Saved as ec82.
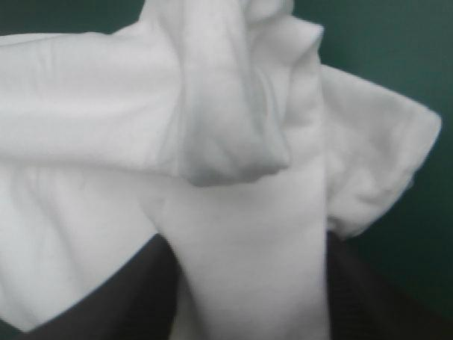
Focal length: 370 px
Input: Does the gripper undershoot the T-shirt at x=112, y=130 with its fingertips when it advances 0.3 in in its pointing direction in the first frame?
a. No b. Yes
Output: b.
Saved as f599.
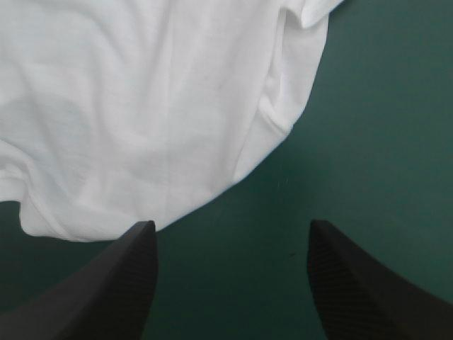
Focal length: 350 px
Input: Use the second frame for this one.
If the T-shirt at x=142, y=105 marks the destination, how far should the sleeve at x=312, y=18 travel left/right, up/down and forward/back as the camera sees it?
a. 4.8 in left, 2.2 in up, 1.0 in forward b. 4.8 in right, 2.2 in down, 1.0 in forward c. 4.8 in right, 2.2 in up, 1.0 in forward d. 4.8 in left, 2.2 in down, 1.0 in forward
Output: d.
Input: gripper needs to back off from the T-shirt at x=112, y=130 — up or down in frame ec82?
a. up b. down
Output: b.
